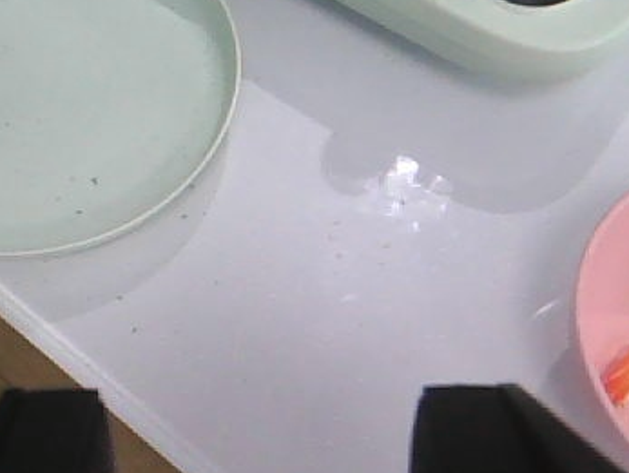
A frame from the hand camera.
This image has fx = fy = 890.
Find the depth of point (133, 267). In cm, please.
37.1 cm
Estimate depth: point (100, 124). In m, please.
0.394 m
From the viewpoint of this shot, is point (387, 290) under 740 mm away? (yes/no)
yes
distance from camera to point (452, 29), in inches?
14.6 in
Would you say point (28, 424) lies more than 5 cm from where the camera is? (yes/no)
yes
